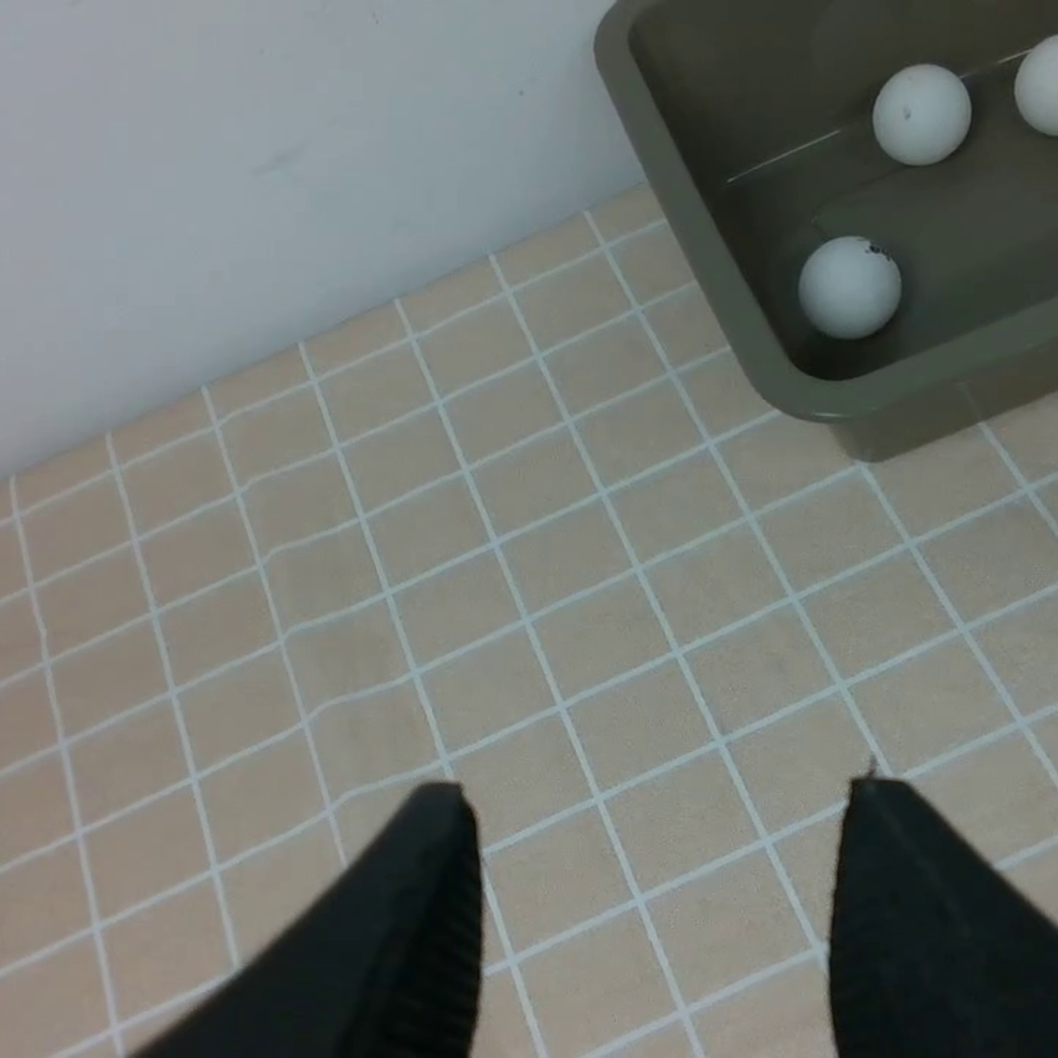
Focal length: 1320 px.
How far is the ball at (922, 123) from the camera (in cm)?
52.8
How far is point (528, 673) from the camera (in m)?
0.503
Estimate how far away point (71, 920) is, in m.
0.496
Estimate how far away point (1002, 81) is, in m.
0.586
